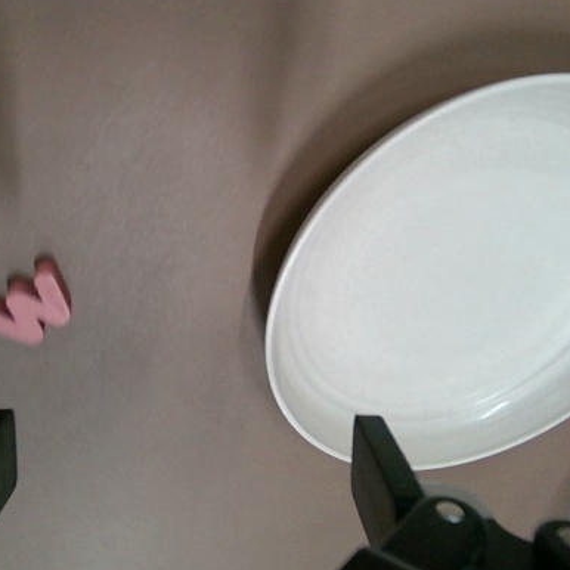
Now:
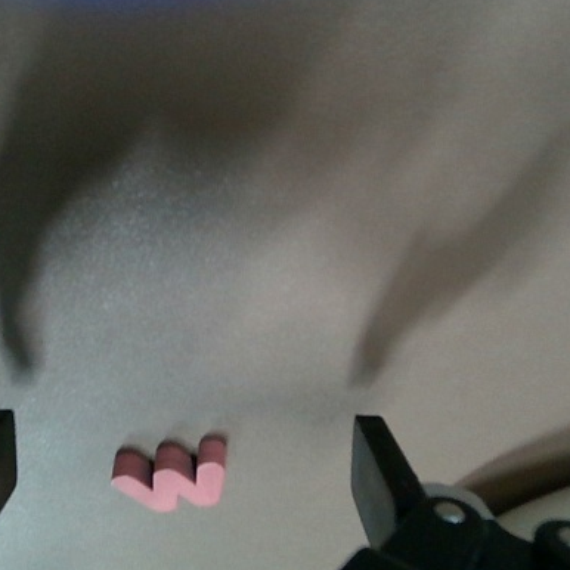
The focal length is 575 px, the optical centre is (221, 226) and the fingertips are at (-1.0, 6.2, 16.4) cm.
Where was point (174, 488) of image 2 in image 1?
[30, 310]
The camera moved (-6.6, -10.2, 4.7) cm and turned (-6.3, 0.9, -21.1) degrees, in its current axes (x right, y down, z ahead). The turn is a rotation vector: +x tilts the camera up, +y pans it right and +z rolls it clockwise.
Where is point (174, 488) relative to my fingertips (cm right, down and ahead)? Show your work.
Same point in image 1: (30, 310)
Lens distortion: small
Without the rotation = (30, 310) rotated by (6.3, -0.9, 21.1) degrees = (15, 172)
Parallax in y = 172 − 488 = -316 px
Pixels from centre = 172 − 226 = -54 px
Depth = (focal length × move down − pixels from centre × move ahead) ÷ parallax = (575 × (-10.2) − (-54) × 4.7) ÷ (-316) = (-5865 − (-253.8)) ÷ (-316) = -5611.2 ÷ (-316) = 17.8 cm
Right of the camera = (x − centre x) × depth ÷ focal length = (174 − 221) × 17.8 ÷ 575 = -1.5 cm
Down from the camera = (y − centre y) × depth ÷ focal length = (488 − 226) × 17.8 ÷ 575 = 8.1 cm
From the fingertips = (right, down, depth) − fingertips = (-1.5, 8.1, 17.8) − (-1.0, 6.2, 16.4) = (-0.5, 1.9, 1.4) cm
Between the fingers? no
